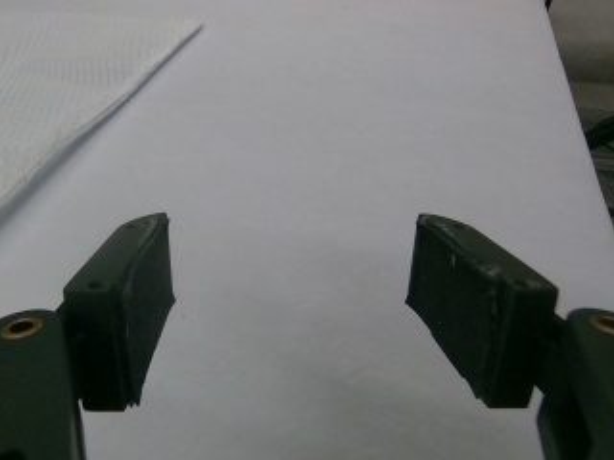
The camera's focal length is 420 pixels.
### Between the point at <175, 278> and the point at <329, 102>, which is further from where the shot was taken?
Comparing the point at <329, 102> with the point at <175, 278>, the object at greater depth is the point at <329, 102>.

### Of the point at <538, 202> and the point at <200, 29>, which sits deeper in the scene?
From the camera's viewpoint, the farther of the point at <538, 202> and the point at <200, 29> is the point at <200, 29>.

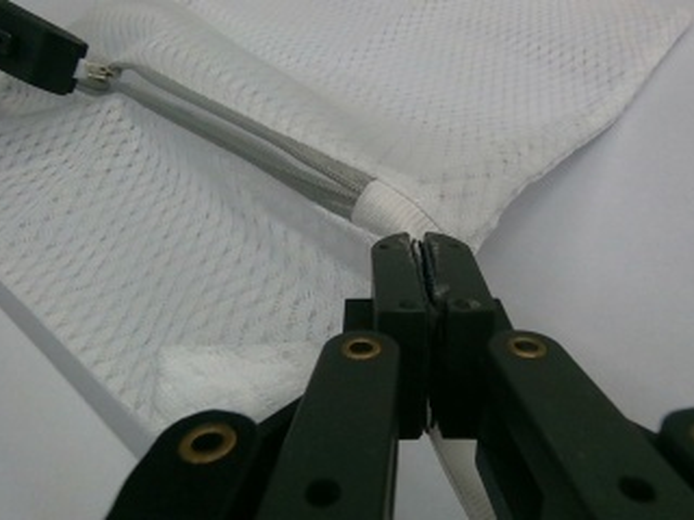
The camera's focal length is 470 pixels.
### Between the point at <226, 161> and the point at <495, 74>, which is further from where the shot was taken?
Comparing the point at <495, 74> with the point at <226, 161>, the object at greater depth is the point at <495, 74>.

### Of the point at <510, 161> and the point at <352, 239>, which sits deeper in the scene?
From the camera's viewpoint, the farther of the point at <510, 161> and the point at <352, 239> is the point at <510, 161>.

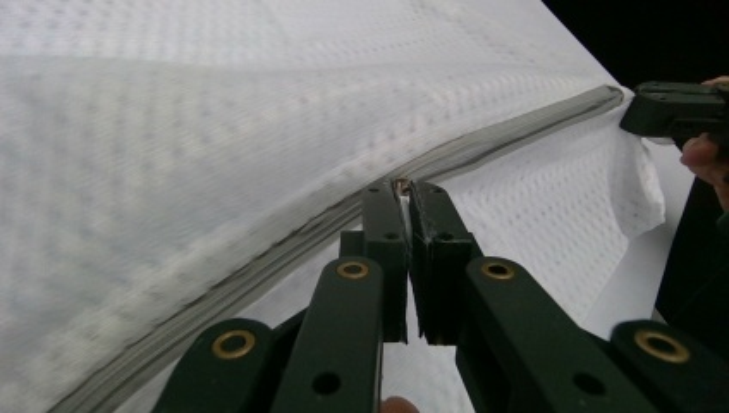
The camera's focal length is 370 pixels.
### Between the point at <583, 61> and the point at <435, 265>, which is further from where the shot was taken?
Comparing the point at <435, 265> with the point at <583, 61>, the object at greater depth is the point at <583, 61>.

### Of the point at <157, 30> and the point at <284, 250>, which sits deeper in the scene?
From the camera's viewpoint, the farther of the point at <157, 30> and the point at <284, 250> is the point at <157, 30>.

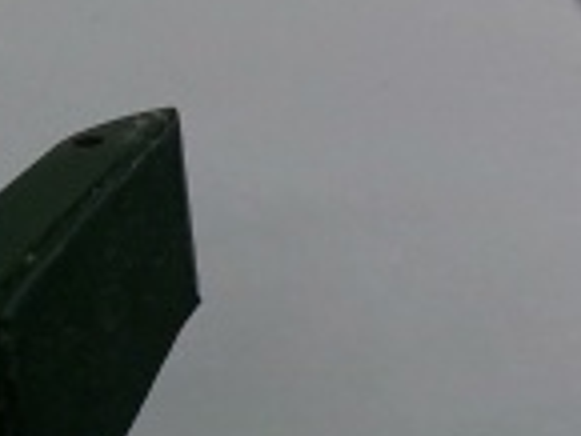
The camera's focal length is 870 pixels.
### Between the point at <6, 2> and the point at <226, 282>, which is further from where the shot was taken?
Comparing the point at <226, 282> with the point at <6, 2>, the object at greater depth is the point at <6, 2>.

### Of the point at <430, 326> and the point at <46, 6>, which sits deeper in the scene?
From the camera's viewpoint, the farther of the point at <430, 326> and the point at <46, 6> is the point at <46, 6>.

